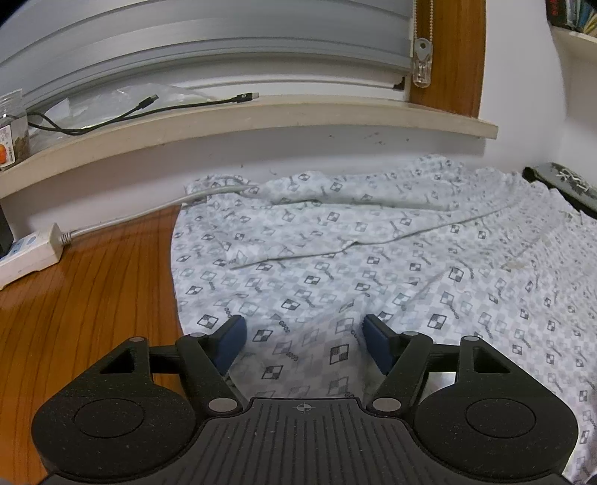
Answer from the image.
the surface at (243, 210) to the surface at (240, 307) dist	127mm
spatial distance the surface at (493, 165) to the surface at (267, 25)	501mm
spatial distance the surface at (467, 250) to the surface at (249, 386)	217mm
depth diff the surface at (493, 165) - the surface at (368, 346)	339mm
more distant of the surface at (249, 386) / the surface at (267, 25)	The surface at (267, 25)
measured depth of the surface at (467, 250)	230mm
